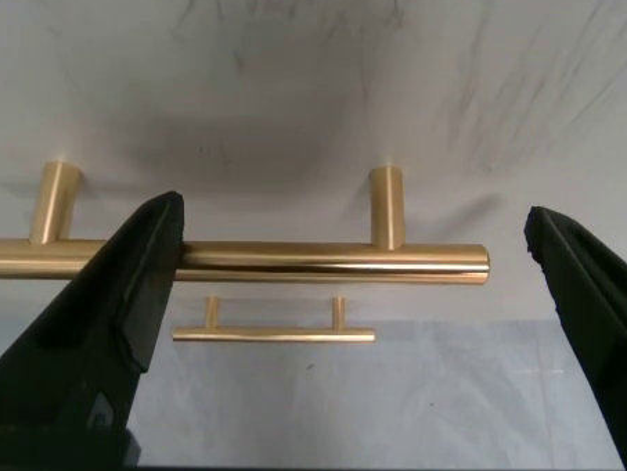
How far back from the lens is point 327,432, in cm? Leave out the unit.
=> 48.8
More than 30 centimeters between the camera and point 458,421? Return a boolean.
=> True
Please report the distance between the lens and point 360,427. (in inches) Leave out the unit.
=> 19.3
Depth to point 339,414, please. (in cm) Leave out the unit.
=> 49.2
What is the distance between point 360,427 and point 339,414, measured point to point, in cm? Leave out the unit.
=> 2.6
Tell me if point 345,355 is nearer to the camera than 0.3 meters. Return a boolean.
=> False
